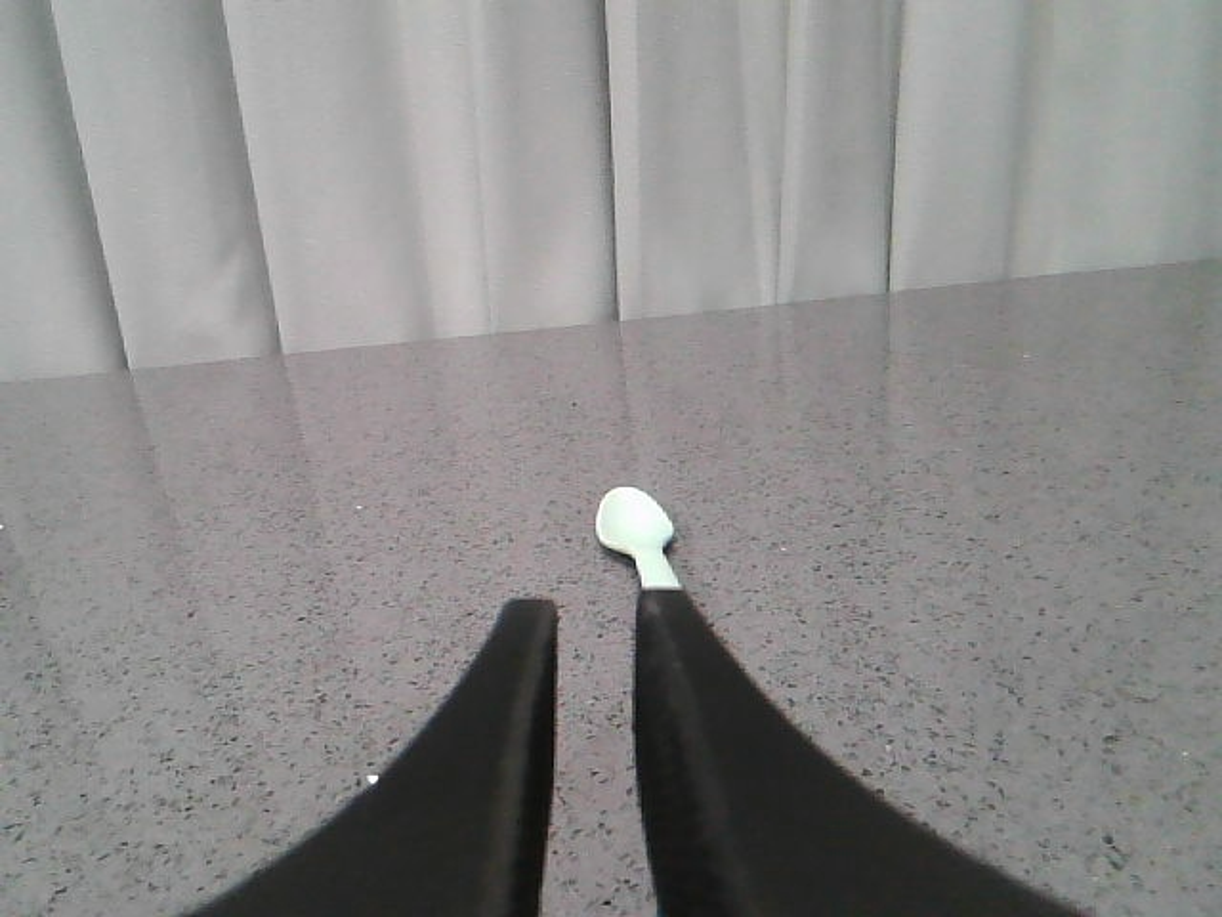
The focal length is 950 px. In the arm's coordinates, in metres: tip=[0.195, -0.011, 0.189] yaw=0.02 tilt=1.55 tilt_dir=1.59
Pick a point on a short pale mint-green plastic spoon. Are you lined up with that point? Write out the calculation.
Short pale mint-green plastic spoon: at (636, 520)
Going straight down, the gripper lands: below the image
Error right in the image ≈ 0.018 m
Error up in the image ≈ 0.264 m
Image right, in the arm's axes = (cos(yaw), sin(yaw)) = (cos(0.02), sin(0.02)) = (1.000, 0.020)
Image up, in the arm's axes = (-sin(yaw), cos(yaw)) = (-0.020, 1.000)
Move = error right · image right + error up · image up = 0.018 · (1.000, 0.020) + 0.264 · (-0.020, 1.000) = (0.013, 0.264) m
Target = tip + move = (0.195, -0.011) + (0.013, 0.264) = (0.208, 0.253) m
Length of the move = √(0.013² + 0.264²) = 0.264 m
Lined up (within 0.02 m)? 0.264 ≥ 0.02, so no
